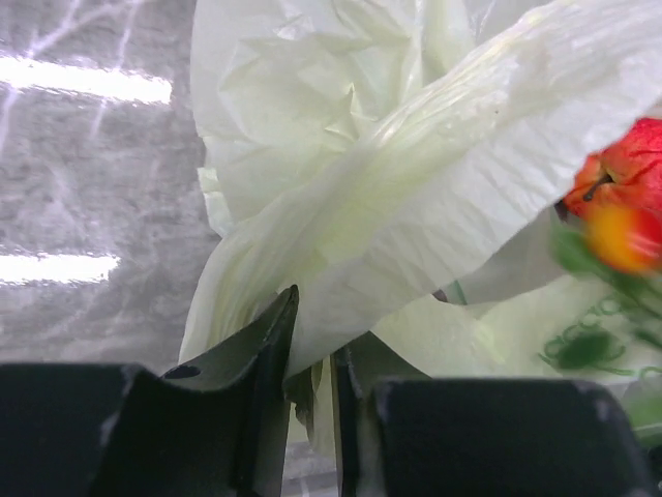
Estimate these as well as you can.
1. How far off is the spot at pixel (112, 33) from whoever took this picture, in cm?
Approx. 16.5 centimeters
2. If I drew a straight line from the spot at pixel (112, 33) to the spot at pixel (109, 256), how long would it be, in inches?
Approx. 3.7 inches
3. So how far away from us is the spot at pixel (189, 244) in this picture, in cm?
Approx. 19.3 centimeters
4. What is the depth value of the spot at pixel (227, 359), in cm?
Approx. 8.3 centimeters
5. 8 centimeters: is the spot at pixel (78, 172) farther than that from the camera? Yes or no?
Yes
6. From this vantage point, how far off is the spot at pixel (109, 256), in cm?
Approx. 18.2 centimeters
